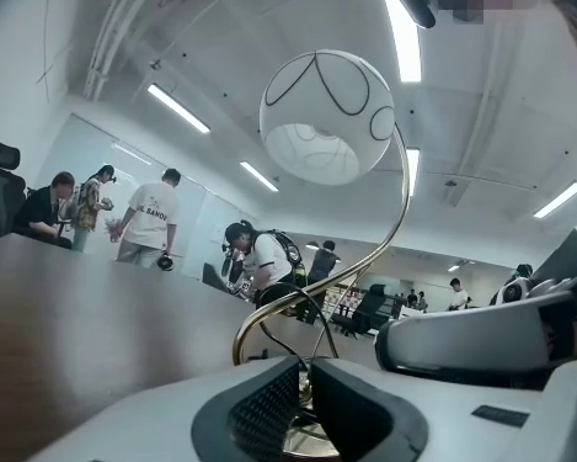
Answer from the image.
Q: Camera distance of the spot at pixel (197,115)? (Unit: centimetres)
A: 345.3
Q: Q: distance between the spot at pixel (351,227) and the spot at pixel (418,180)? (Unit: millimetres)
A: 1903
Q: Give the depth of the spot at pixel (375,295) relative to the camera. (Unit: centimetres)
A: 260.1
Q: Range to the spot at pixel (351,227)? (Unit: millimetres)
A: 4478
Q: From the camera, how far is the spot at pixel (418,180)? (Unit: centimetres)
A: 342.9
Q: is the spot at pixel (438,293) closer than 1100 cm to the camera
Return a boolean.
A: true
